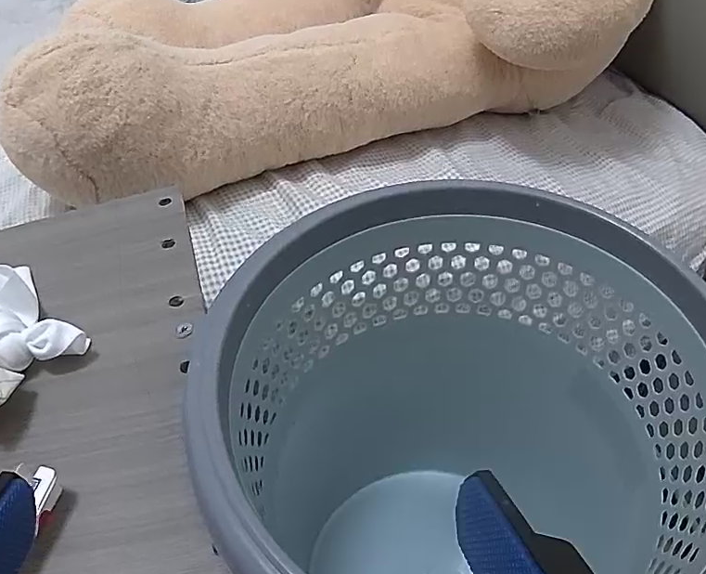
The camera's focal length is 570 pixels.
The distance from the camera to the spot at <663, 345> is 28.4 centimeters.
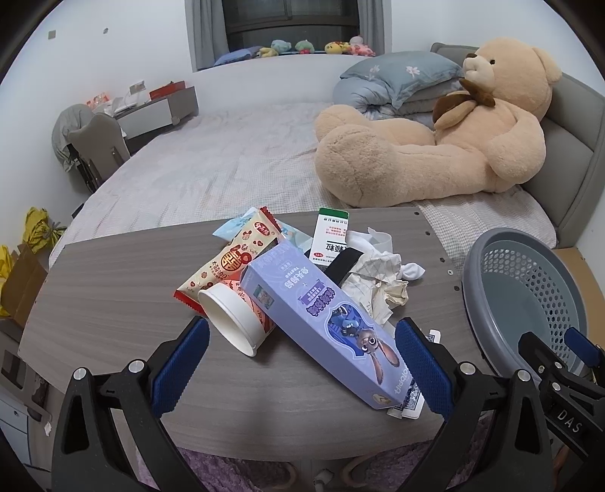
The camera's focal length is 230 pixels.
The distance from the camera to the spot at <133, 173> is 78.3 centimeters.
